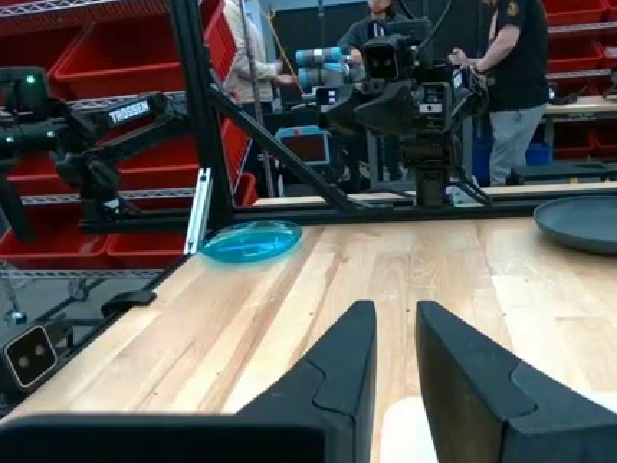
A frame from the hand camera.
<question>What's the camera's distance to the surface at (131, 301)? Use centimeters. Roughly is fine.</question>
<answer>57</answer>
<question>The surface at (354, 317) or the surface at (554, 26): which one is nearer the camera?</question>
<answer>surface at (354, 317)</answer>
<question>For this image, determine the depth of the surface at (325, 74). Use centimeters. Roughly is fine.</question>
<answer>265</answer>
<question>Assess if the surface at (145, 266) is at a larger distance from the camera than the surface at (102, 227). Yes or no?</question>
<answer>yes</answer>
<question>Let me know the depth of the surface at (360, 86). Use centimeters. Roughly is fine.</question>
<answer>58</answer>
